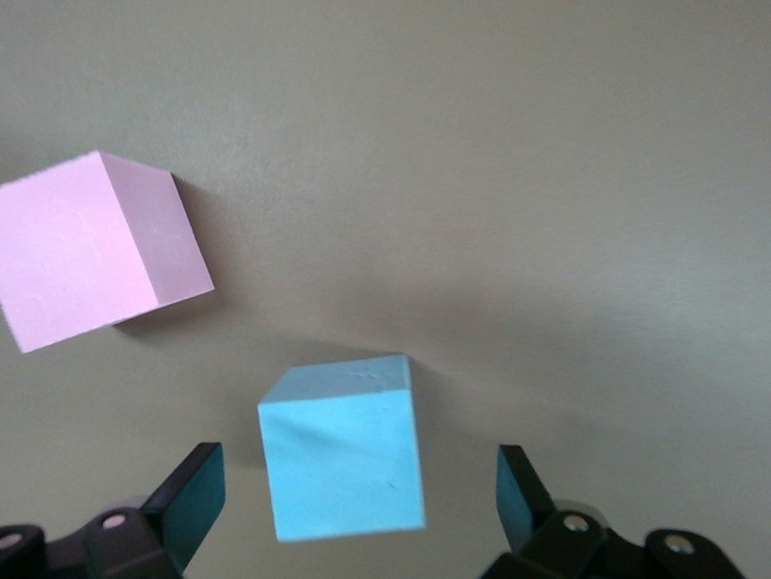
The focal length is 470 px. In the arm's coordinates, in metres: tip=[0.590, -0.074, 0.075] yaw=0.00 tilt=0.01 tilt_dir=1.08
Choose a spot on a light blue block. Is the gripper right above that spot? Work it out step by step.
Light blue block: pixel (335, 421)
Spot straight below the gripper: (363, 445)
Offset right in the image ≈ -0.011 m
Offset up in the image ≈ 0.010 m
Image right, in the arm's axes = (cos(yaw), sin(yaw)) = (cos(0.00), sin(0.00)) = (1.000, 0.000)
Image up, in the arm's axes = (-sin(yaw), cos(yaw)) = (0.000, 1.000)
Move = offset right · image right + offset up · image up = -0.011 · (1.000, 0.000) + 0.010 · (0.000, 1.000) = (-0.011, 0.010) m
New position = tip + move = (0.590, -0.074) + (-0.011, 0.010) = (0.579, -0.064) m
Distance to move = √((-0.011)² + 0.010²) = 0.015 m
Lined up (within 0.02 m)? 0.015 < 0.02, so yes
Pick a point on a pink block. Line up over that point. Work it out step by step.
Pink block: pixel (100, 250)
Spot straight below the gripper: (363, 445)
Offset right in the image ≈ -0.099 m
Offset up in the image ≈ 0.080 m
Image right, in the arm's axes = (cos(yaw), sin(yaw)) = (cos(0.00), sin(0.00)) = (1.000, 0.000)
Image up, in the arm's axes = (-sin(yaw), cos(yaw)) = (0.000, 1.000)
Move = offset right · image right + offset up · image up = -0.099 · (1.000, 0.000) + 0.080 · (0.000, 1.000) = (-0.099, 0.080) m
New position = tip + move = (0.590, -0.074) + (-0.099, 0.080) = (0.491, 0.006) m
Distance to move = √((-0.099)² + 0.080²) = 0.127 m
Lined up before moving (within 0.02 m)? 0.127 ≥ 0.02, so no
